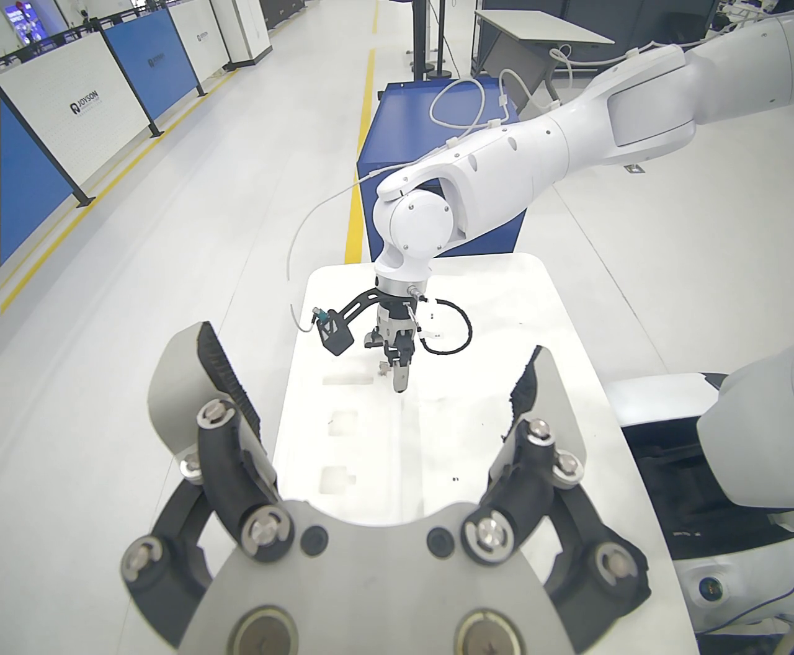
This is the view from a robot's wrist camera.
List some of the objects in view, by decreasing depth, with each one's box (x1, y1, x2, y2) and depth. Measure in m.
1. white partition panel: [210, 0, 251, 63]; 4.407 m
2. white partition panel: [237, 0, 270, 60]; 4.381 m
3. white partition panel: [169, 0, 230, 82]; 3.732 m
4. blue partition panel: [105, 10, 198, 118]; 3.037 m
5. white folding table: [473, 9, 614, 113]; 2.014 m
6. blue partition panel: [357, 77, 525, 261]; 0.784 m
7. white folding table: [274, 254, 698, 655]; 0.478 m

